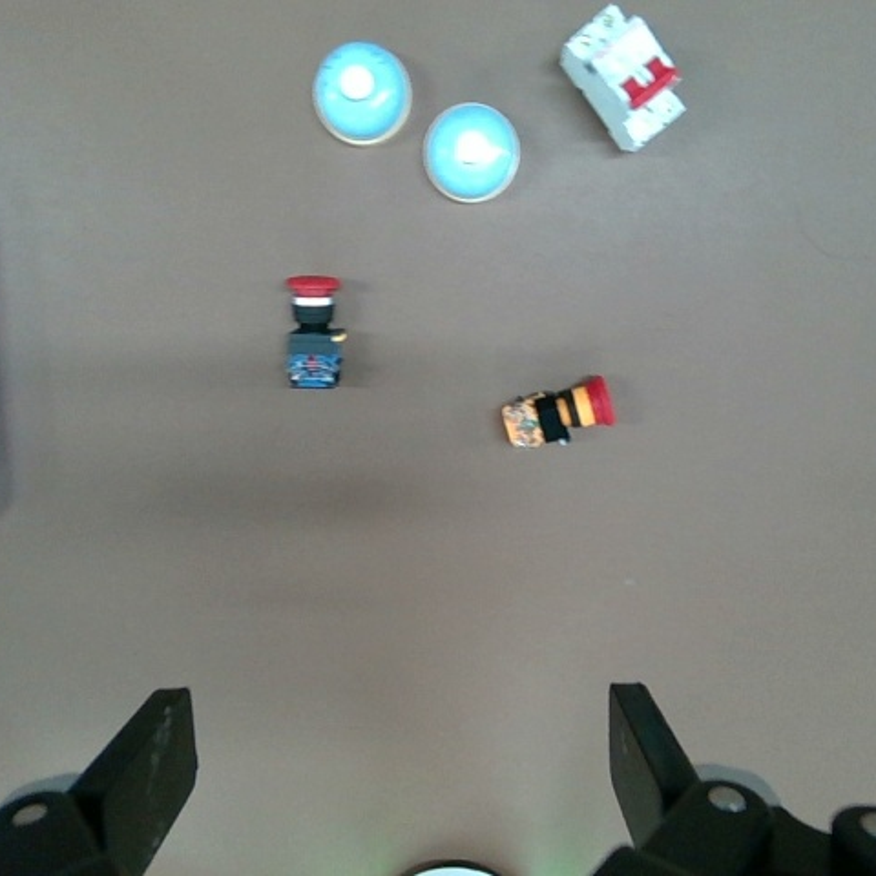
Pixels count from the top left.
1. Give the straight-line distance between the pale blue dome bell at (x=360, y=83) and the tool tip. Use mm.
401 mm.
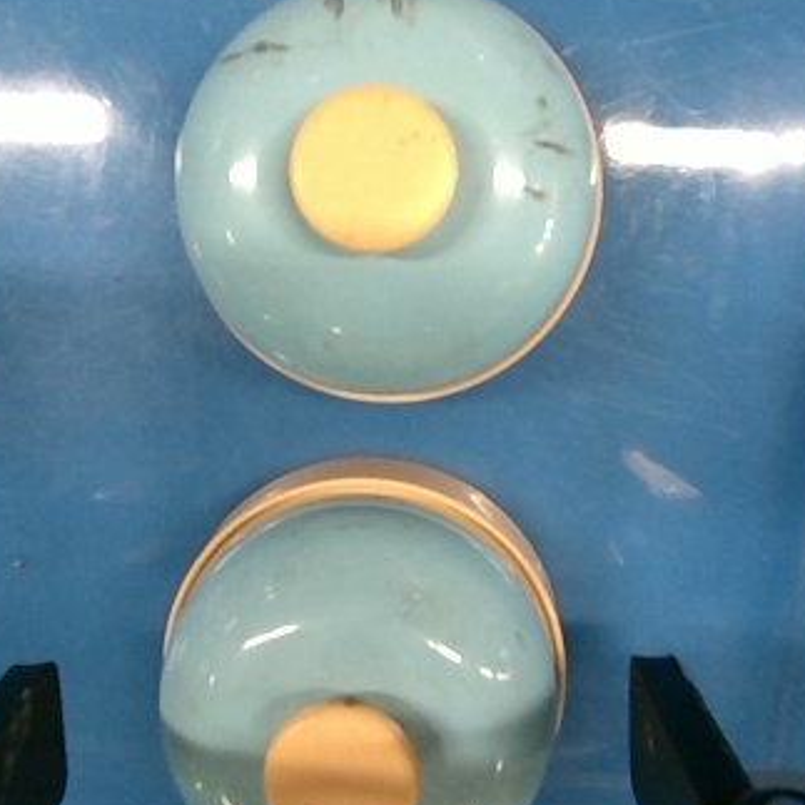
2. Give the straight-line distance between the tan knob at (x=340, y=763) and the tool tip. Use mm.
44 mm.
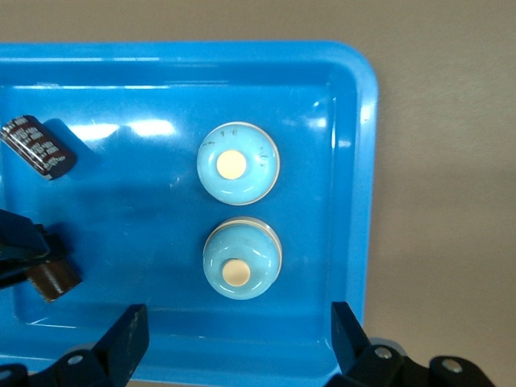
3. Give the straight-line distance between the tray at (x=133, y=213) and the tool tip. Use mm.
147 mm.
